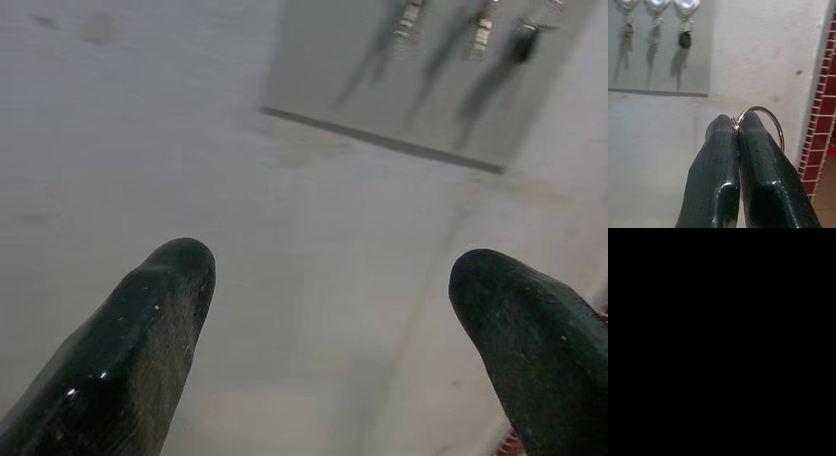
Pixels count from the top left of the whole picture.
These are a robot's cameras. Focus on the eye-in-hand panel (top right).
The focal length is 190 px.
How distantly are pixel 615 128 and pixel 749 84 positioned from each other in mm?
362

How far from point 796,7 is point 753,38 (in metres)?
0.121

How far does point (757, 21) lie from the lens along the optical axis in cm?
45.0

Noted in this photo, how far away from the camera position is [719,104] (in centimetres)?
49.9

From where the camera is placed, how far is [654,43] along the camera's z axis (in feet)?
1.397

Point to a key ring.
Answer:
(767, 125)

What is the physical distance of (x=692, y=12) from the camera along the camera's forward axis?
1.361ft

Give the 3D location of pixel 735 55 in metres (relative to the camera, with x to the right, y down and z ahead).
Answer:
(0.032, -0.141, 0.465)

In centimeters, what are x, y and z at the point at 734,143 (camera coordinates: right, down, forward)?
(0.5, 1.1, 7.3)

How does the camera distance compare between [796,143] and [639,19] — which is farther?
[796,143]

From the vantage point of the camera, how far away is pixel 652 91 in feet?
1.525

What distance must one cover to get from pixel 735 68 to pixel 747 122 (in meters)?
0.406

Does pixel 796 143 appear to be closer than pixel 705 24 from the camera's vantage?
No

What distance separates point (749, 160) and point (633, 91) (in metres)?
0.458

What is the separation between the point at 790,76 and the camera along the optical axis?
50.1 centimetres

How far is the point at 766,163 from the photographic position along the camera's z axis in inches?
2.43

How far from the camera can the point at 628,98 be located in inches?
18.32
